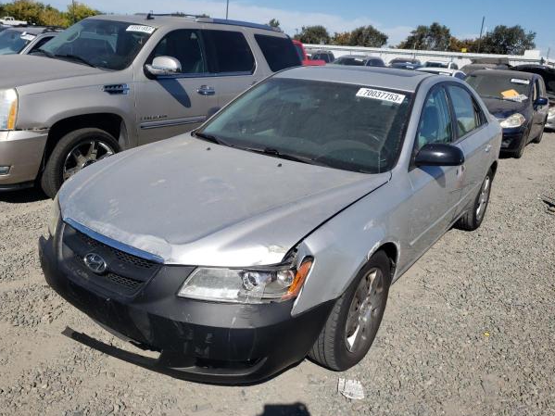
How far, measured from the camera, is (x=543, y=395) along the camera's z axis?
2.95m

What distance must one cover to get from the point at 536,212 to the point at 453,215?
286cm

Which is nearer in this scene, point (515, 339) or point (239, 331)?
point (239, 331)

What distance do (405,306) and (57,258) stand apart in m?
2.45

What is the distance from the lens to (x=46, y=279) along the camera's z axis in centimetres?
280

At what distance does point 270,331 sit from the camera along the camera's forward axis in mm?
2250

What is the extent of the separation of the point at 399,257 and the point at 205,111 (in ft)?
12.0

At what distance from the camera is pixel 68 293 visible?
8.48 ft

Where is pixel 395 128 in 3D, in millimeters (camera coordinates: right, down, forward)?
(787, -533, 3381)

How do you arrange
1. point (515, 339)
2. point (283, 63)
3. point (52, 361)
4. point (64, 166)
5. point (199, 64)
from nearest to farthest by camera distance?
point (52, 361) < point (515, 339) < point (64, 166) < point (199, 64) < point (283, 63)

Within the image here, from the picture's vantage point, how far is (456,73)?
54.8 ft

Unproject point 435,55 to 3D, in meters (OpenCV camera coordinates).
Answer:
(12.20, -11.84, 39.09)

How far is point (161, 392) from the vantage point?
2.69 m

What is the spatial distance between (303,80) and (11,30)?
8.76 meters

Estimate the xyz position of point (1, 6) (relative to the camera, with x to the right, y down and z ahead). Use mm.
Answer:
(-28331, -20733, 52124)

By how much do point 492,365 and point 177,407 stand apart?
194cm

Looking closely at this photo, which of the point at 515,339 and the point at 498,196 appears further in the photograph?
the point at 498,196

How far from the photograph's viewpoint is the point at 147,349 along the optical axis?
2499 mm

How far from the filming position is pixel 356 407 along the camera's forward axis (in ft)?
8.88

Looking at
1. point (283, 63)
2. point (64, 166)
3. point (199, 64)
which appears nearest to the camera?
point (64, 166)

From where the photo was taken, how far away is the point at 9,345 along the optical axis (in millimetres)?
2925

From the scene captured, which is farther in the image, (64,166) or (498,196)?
(498,196)

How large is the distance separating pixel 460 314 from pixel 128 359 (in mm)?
2459
